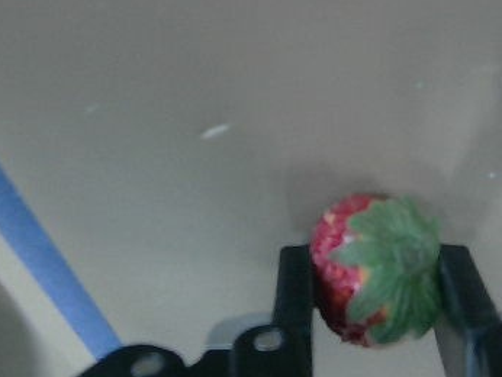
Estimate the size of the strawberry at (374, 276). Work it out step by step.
Actual size ~ 3.1 cm
Endpoints: (373, 194), (376, 343)
Apparent size = sqrt((376 - 373)**2 + (343 - 194)**2) = 149 px
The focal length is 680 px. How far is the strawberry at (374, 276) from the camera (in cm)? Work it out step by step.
Distance from the camera = focal length * actual size / apparent size = 680 * 3.1 / 149 = 14.1 cm
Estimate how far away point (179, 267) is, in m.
0.164
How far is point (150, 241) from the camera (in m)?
0.158
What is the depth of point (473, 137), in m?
0.145
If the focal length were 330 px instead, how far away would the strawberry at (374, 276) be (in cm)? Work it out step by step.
Distance from the camera = focal length * actual size / apparent size = 330 * 3.1 / 149 = 6.9 cm
